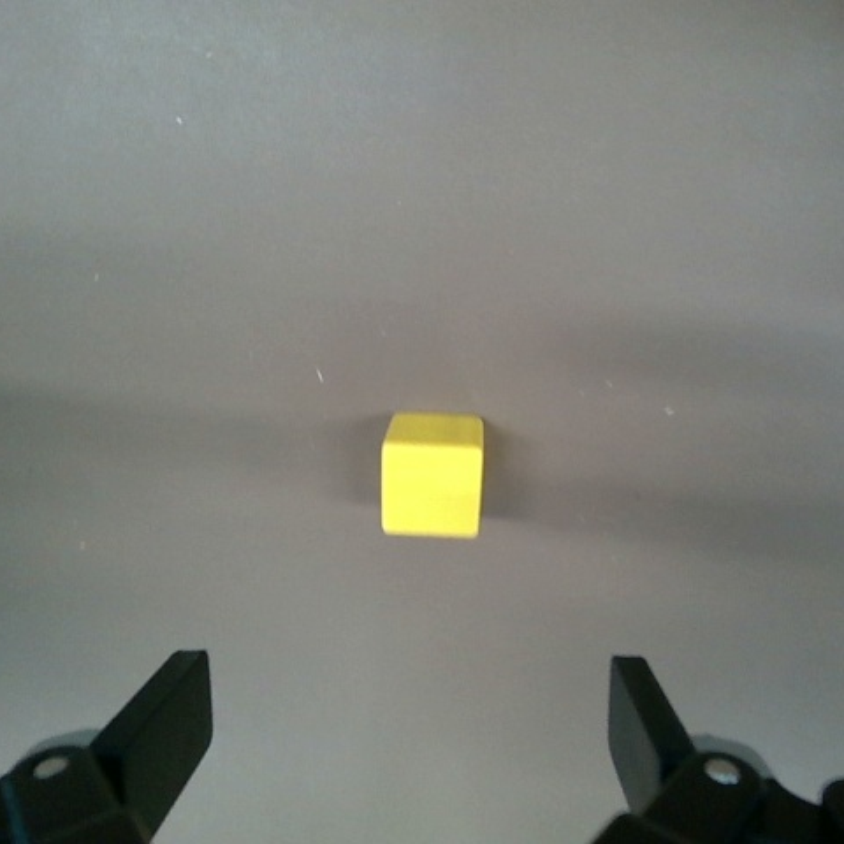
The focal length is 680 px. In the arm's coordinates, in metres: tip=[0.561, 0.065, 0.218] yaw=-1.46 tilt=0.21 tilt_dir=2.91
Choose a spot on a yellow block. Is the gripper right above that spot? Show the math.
Yellow block: pixel (431, 449)
Going straight down, the gripper lands at: (465, 407)
Error right in the image ≈ -0.015 m
Error up in the image ≈ -0.006 m
Image right, in the arm's axes = (cos(yaw), sin(yaw)) = (cos(-1.46), sin(-1.46)) = (0.111, -0.994)
Image up, in the arm's axes = (-sin(yaw), cos(yaw)) = (0.994, 0.111)
Move = error right × image right + error up × image up = -0.015 × (0.111, -0.994) + (-0.006) × (0.994, 0.111) = (-0.008, 0.014) m
New position = tip + move = (0.561, 0.065) + (-0.008, 0.014) = (0.553, 0.079) m
Distance to move = √((-0.008)² + 0.014²) = 0.016 m
Lined up (within 0.02 m)? 0.016 < 0.02, so yes
